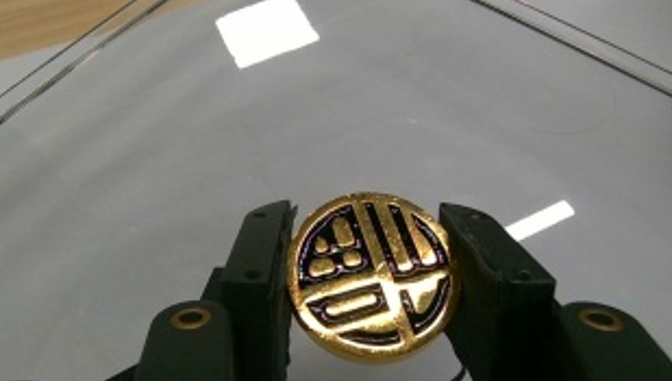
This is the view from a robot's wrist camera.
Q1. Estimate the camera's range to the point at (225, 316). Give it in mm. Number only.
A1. 69

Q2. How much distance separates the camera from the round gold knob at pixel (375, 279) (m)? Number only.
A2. 0.088

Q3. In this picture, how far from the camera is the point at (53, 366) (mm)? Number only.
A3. 134

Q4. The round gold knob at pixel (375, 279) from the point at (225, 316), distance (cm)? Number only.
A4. 3.1

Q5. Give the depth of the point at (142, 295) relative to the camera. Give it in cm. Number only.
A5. 14.7

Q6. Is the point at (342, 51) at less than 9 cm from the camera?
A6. nope

